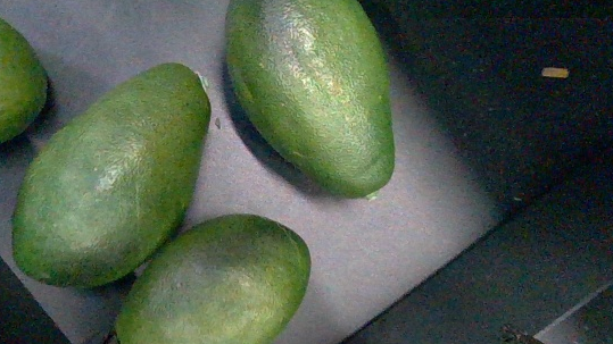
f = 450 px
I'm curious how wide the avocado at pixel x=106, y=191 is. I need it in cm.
5.2 cm
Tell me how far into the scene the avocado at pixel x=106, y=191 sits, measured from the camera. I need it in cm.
14.9 cm
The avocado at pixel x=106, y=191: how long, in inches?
3.6 in
